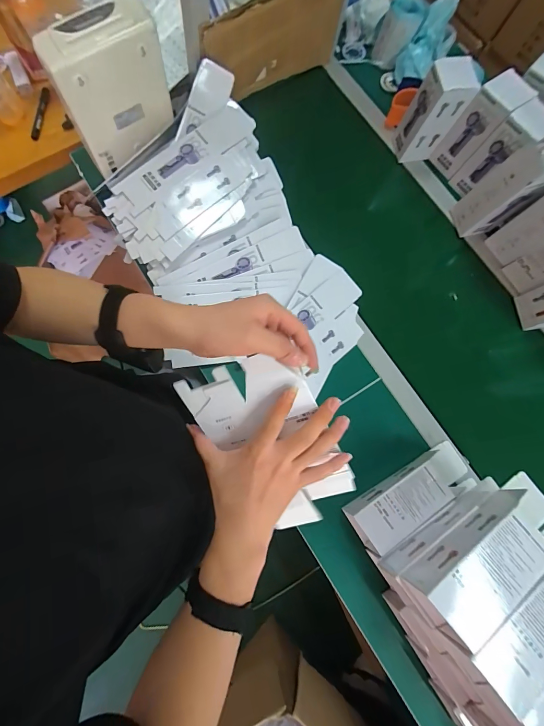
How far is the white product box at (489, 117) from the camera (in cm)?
65.2
